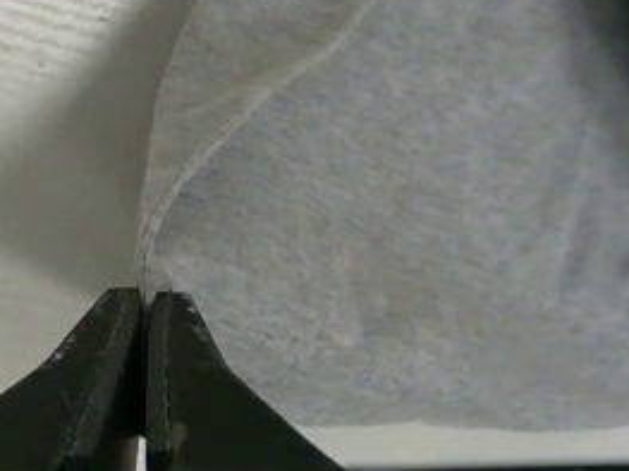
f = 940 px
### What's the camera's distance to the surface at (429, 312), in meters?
0.279 m

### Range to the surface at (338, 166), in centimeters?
25.7 cm

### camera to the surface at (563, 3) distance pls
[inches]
12.0 in

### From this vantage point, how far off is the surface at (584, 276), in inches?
12.6 in

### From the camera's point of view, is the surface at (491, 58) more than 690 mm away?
no

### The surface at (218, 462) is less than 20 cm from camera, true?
yes

